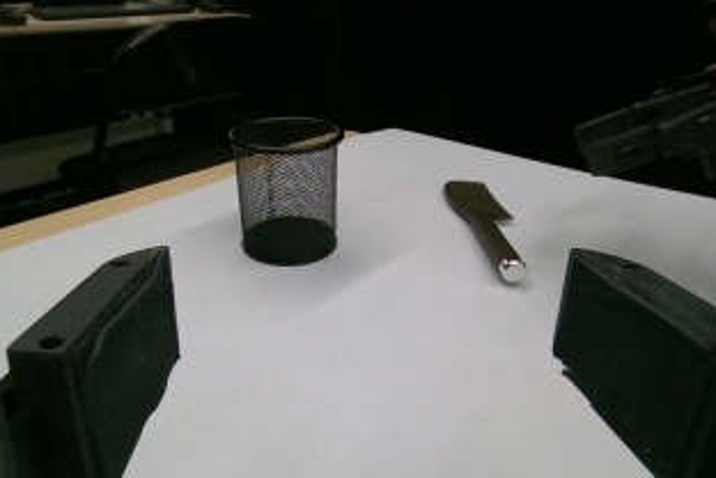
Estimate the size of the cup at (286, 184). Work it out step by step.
True size: about 12.5 cm
Edge pixels: (286, 118), (286, 265)
Size in the image = 265 - 118 = 147 px
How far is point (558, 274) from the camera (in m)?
0.403
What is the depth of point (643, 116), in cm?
36.6
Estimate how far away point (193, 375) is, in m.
0.298
